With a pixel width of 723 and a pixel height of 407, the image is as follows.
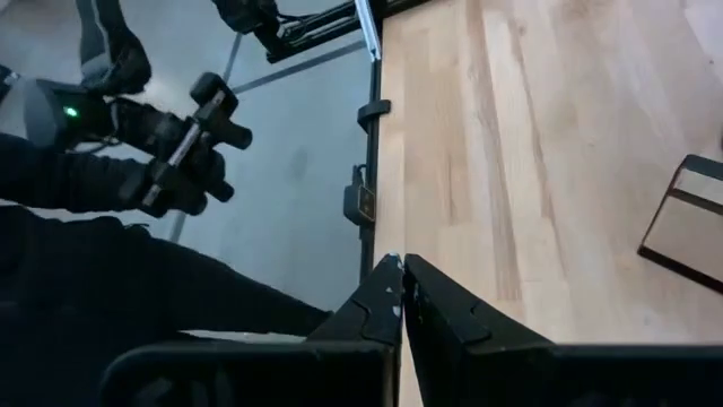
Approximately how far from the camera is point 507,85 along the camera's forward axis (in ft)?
1.743

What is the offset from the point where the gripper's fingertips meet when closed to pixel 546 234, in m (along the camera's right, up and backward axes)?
(0.201, -0.014, -0.311)

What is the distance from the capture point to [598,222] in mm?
401

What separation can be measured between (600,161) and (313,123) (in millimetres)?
1835

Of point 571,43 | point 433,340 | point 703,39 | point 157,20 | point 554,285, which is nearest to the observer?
point 433,340

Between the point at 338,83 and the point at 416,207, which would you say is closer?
the point at 416,207

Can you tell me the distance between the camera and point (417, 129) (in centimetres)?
57.5

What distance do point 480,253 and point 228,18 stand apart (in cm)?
66.5

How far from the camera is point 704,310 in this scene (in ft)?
1.081

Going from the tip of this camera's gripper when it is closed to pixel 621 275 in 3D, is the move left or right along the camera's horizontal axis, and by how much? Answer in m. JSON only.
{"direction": "right", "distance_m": 0.254}

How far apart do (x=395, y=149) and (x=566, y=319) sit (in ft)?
1.080

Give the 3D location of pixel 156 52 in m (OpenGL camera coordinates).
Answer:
(-2.052, 1.525, -3.595)

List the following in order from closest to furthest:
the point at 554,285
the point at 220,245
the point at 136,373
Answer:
the point at 136,373 → the point at 554,285 → the point at 220,245

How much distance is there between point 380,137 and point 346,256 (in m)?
1.074

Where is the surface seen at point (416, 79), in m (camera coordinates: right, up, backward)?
(0.091, 0.216, -0.622)

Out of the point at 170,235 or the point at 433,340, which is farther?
the point at 170,235

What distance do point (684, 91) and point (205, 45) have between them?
3.546 m

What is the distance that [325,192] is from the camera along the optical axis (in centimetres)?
184.0

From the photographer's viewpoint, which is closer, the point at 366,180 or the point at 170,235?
the point at 366,180

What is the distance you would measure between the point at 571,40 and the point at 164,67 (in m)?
3.731

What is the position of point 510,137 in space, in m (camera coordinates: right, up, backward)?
(0.200, 0.093, -0.495)

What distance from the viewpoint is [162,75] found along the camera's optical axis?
332.0 cm

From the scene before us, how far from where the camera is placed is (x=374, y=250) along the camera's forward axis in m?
0.517

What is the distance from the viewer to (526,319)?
1.287 feet

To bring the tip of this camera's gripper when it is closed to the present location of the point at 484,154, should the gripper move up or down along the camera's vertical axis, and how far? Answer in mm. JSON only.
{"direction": "up", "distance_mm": 90}

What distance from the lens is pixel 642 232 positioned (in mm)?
377

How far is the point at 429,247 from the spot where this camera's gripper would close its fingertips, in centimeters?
38.0
